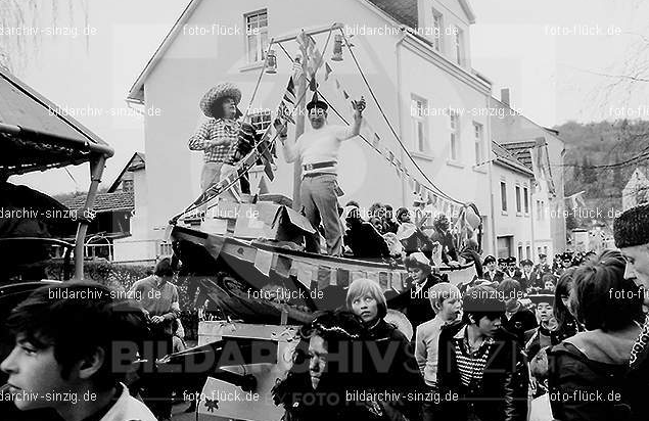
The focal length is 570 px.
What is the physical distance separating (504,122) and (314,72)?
208cm

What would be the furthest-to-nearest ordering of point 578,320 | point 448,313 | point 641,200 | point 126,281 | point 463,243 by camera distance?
point 126,281 → point 463,243 → point 641,200 → point 448,313 → point 578,320

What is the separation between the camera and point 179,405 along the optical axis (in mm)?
6623

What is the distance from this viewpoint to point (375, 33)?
18.7 feet

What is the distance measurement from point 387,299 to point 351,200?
102 centimetres

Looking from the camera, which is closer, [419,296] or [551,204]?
[419,296]

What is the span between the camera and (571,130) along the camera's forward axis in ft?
16.6

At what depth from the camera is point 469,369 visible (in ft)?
10.9

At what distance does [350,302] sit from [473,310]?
732mm

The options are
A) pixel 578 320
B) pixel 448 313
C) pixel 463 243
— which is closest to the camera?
pixel 578 320

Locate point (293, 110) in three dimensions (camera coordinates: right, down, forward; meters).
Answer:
(-0.30, -0.97, 5.56)

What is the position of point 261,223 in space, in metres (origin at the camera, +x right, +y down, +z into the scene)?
(-0.53, 0.11, 4.78)

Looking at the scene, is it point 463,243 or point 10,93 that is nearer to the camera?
point 10,93

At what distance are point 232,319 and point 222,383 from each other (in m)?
0.56

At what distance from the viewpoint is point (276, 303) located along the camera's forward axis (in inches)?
187

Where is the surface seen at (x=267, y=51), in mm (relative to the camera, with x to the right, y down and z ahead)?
(-609, -1693, 6096)

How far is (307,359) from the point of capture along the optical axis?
2.21m

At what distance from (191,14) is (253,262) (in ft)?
15.0

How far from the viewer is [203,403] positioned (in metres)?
4.93

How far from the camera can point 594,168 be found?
16.4 feet

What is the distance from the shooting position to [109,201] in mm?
7626

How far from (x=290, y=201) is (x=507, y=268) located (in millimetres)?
2767
